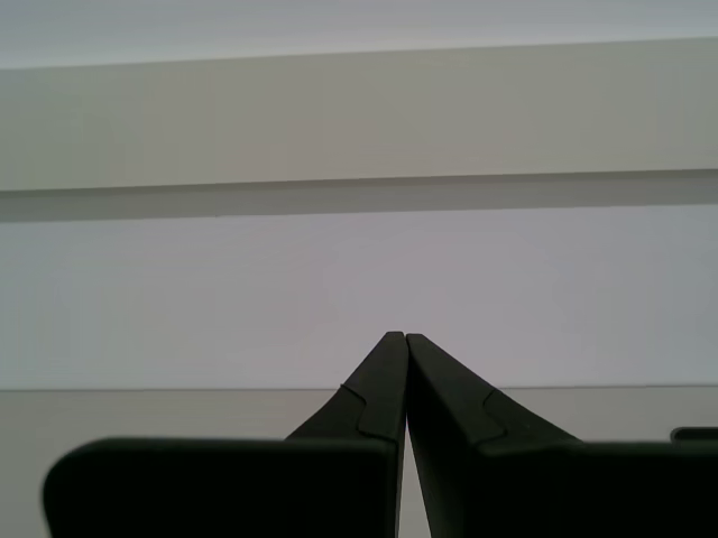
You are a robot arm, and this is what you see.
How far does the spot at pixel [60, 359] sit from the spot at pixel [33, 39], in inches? approx. 15.6 inches
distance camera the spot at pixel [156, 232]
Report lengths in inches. approx. 20.2 inches
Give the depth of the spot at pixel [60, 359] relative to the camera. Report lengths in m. approx. 0.589 meters
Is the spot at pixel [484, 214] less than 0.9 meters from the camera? yes
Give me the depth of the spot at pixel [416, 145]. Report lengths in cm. approx. 43.0 centimeters
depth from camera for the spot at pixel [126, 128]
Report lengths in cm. approx. 43.4 centimeters
